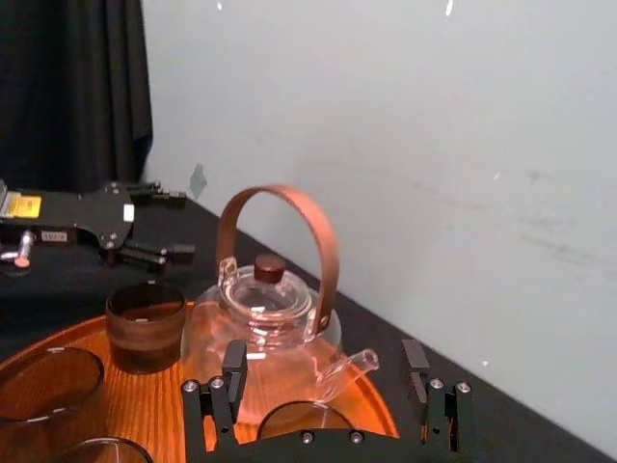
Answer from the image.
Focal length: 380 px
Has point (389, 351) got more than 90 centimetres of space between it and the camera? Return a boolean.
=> false
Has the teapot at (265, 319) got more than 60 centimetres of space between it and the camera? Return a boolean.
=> false
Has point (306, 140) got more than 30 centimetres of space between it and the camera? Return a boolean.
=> true
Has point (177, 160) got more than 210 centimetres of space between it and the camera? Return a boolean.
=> false
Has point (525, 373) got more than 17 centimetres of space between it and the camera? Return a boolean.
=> true
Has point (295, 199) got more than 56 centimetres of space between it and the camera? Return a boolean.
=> false
